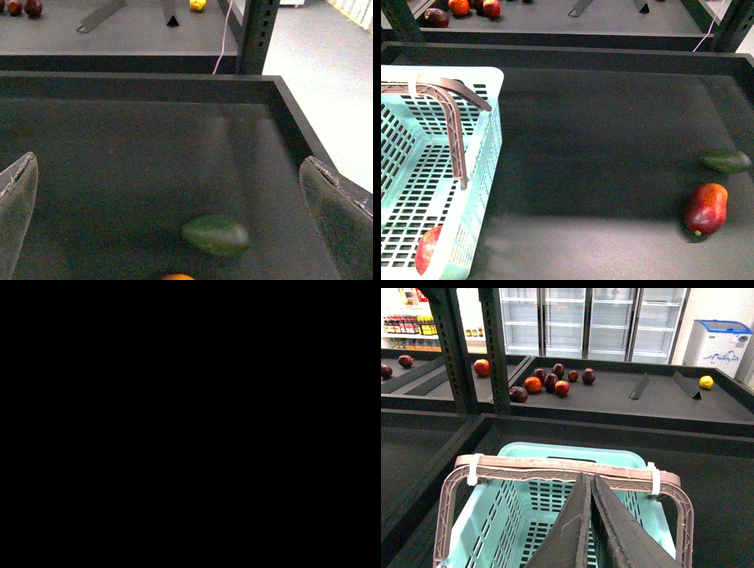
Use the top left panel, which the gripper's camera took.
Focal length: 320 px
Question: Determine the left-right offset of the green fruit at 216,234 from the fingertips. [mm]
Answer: 98 to the right

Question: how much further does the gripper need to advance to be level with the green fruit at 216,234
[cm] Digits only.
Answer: 22.0

